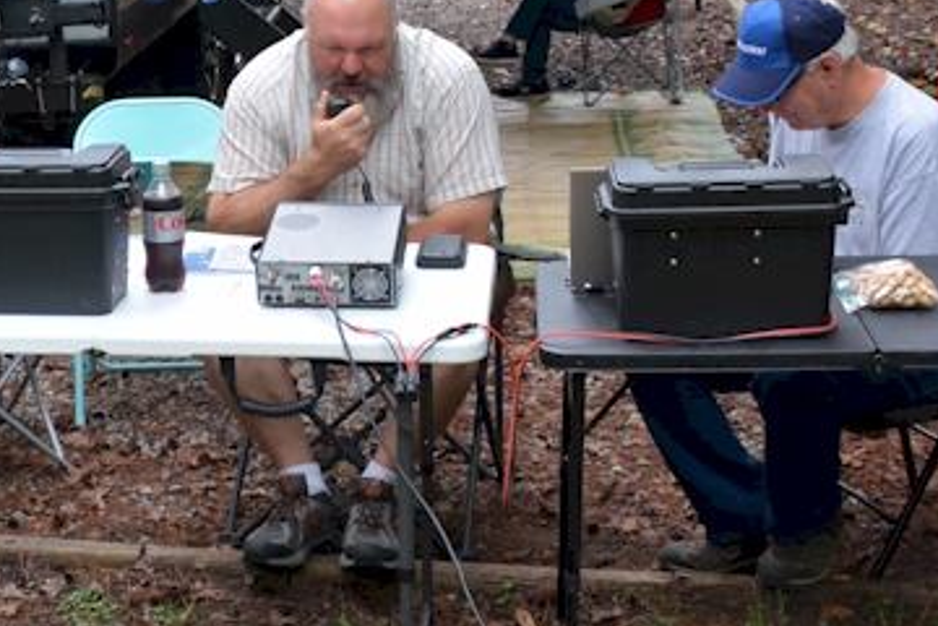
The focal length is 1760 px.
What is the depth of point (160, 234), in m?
3.275
